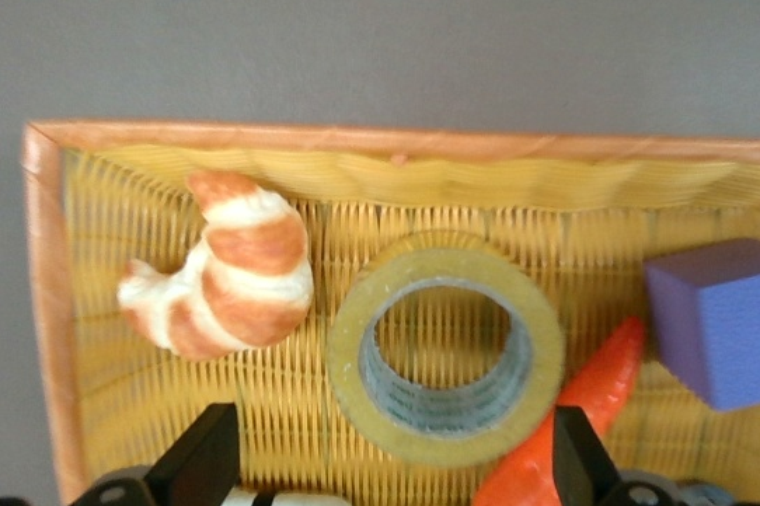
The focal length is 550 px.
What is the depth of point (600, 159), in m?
0.236
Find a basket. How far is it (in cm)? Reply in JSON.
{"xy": [579, 209], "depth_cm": 29.5}
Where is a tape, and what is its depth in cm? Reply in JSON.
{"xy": [467, 424], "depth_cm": 27.5}
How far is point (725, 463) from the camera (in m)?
0.315
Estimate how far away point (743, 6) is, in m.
0.286
